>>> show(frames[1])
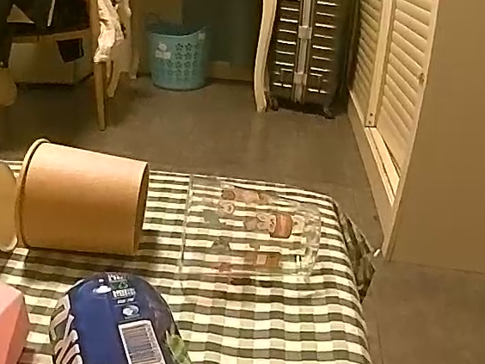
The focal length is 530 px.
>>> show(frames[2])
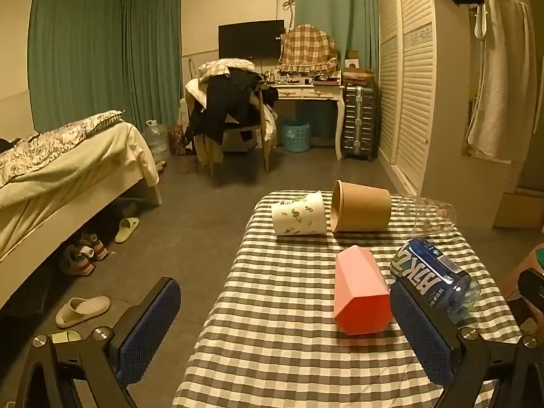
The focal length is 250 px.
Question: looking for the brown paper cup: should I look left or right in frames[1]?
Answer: left

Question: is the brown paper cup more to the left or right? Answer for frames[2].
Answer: right

